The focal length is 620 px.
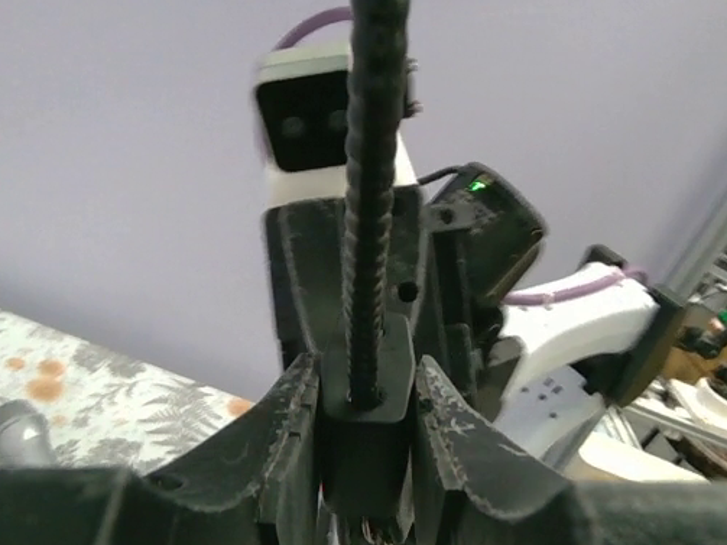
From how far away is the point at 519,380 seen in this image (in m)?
0.389

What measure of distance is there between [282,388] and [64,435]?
0.652 metres

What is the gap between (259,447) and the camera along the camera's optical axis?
89mm

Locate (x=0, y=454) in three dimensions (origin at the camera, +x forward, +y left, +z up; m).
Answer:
(0.618, 0.363, -0.183)

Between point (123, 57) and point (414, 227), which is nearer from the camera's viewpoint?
point (414, 227)

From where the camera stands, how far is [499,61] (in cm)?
69.2

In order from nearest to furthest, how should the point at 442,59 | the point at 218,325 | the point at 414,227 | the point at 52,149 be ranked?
1. the point at 414,227
2. the point at 442,59
3. the point at 52,149
4. the point at 218,325

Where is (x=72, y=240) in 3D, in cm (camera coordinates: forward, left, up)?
(80.5, 37.4, 4.0)

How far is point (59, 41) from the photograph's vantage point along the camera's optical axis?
2.336ft

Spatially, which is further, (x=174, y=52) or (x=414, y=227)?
(x=174, y=52)

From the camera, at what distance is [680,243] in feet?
2.510

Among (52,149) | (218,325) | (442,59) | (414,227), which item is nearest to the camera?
(414,227)

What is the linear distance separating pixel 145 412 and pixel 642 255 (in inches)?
25.34

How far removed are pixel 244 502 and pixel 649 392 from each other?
1517 millimetres

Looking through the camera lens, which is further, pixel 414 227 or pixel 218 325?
pixel 218 325

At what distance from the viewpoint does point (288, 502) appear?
0.084 meters

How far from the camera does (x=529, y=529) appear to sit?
0.139ft

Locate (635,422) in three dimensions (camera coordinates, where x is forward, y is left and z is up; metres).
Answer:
(1.311, -0.584, -0.324)

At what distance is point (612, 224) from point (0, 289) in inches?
31.53

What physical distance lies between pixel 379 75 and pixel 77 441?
70.4 centimetres

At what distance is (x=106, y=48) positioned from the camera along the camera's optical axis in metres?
0.712

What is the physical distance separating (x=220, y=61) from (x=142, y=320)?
35.9 cm

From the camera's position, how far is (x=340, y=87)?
0.754 ft
